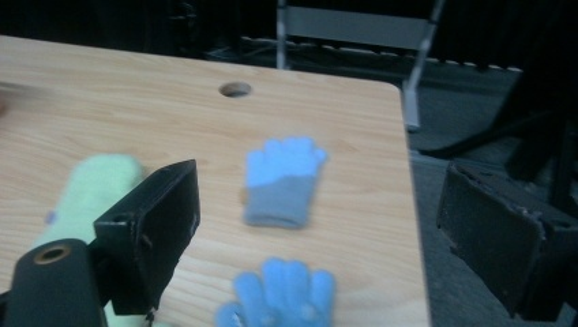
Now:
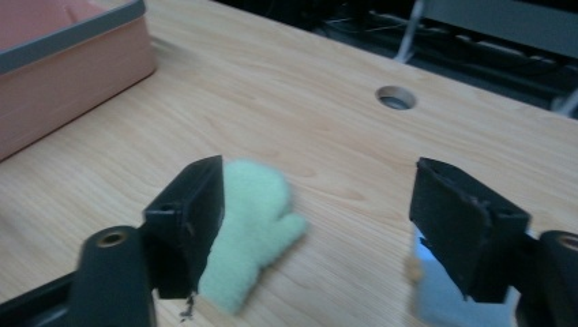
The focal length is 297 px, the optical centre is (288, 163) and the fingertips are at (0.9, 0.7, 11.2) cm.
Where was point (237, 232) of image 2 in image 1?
[93, 204]
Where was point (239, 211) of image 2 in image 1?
[95, 191]
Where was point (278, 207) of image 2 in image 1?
[130, 179]
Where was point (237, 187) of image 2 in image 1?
[92, 174]
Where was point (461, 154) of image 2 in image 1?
[284, 117]
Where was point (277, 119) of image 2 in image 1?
[133, 124]
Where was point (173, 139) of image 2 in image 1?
[33, 159]
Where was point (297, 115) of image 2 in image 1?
[151, 117]
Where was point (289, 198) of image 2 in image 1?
[140, 171]
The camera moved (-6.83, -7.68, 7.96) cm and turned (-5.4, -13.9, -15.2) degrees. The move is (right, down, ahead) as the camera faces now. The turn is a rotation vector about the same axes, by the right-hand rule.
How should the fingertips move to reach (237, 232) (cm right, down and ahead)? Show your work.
Match in image 1: (93, 204)
Lens distortion: small
With the camera's turn undone = (93, 204) rotated by (5.4, 13.9, 15.2) degrees = (183, 135)
Parallax in y = 135 - 232 = -97 px
Pixels from centre = 135 - 163 = -28 px
Depth = (focal length * move down - pixels from centre * move ahead) / parallax = (297 * (-7.68) - (-28) * 7.96) / (-97) = (-2280.96 - (-222.88)) / (-97) = -2058.08 / (-97) = 21.2 cm
Right of the camera = (x - centre x) * depth / focal length = (237 - 288) * 21.2 / 297 = -3.6 cm
Down from the camera = (y - centre y) * depth / focal length = (232 - 163) * 21.2 / 297 = 4.9 cm
Offset = (right, down, depth) - fingertips = (-3.6, 4.9, 21.2) - (0.9, 0.7, 11.2) = (-4.5, 4.2, 10.0) cm
Between the fingers? no
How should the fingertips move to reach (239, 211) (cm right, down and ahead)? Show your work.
Match in image 1: (95, 191)
Lens distortion: small
With the camera's turn undone = (95, 191) rotated by (5.4, 13.9, 15.2) degrees = (187, 125)
Parallax in y = 125 - 211 = -86 px
Pixels from centre = 125 - 163 = -38 px
Depth = (focal length * move down - pixels from centre * move ahead) / parallax = (297 * (-7.68) - (-38) * 7.96) / (-86) = (-2280.96 - (-302.48)) / (-86) = -1978.48 / (-86) = 23.0 cm
Right of the camera = (x - centre x) * depth / focal length = (239 - 288) * 23.0 / 297 = -3.8 cm
Down from the camera = (y - centre y) * depth / focal length = (211 - 163) * 23.0 / 297 = 3.7 cm
Offset = (right, down, depth) - fingertips = (-3.8, 3.7, 23.0) - (0.9, 0.7, 11.2) = (-4.7, 3.0, 11.8) cm
Between the fingers? no
